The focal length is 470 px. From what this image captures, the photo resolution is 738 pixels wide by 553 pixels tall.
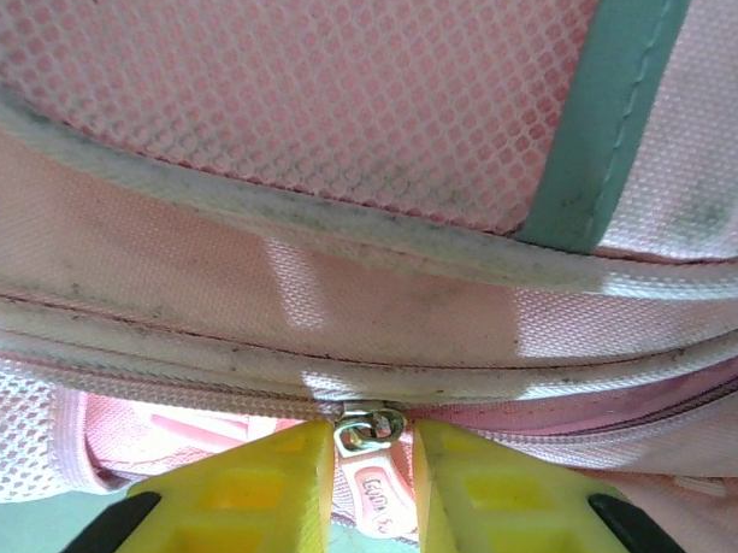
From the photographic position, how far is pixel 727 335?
0.082 meters

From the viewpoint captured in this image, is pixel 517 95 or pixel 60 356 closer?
pixel 517 95

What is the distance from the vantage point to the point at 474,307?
0.249ft

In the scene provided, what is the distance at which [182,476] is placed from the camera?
69mm

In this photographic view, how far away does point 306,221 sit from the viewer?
2.35 inches

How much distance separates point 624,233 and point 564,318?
0.066 ft

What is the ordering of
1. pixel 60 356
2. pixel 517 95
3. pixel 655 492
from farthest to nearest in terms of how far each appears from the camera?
1. pixel 655 492
2. pixel 60 356
3. pixel 517 95

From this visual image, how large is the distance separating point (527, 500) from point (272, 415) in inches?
1.76

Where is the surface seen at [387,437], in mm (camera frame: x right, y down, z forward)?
(3, 29, 86)

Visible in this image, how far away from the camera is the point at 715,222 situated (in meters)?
0.061

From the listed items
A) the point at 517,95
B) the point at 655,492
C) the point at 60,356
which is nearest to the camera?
the point at 517,95

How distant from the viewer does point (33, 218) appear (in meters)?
0.068

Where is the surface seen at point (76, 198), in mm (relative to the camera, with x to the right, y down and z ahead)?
(-41, -11, 66)

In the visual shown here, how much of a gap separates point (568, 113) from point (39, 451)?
0.121m

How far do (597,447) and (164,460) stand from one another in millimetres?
98

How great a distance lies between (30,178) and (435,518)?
76 mm

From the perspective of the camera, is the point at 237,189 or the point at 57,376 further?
the point at 57,376

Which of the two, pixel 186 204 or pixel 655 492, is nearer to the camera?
pixel 186 204

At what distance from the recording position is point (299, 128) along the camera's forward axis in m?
0.058

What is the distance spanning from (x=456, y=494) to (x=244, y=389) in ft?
0.129

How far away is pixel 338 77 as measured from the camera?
5.6 centimetres

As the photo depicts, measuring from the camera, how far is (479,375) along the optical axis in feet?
0.262

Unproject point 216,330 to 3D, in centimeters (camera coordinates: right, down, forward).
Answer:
(-2.5, 0.9, 7.7)
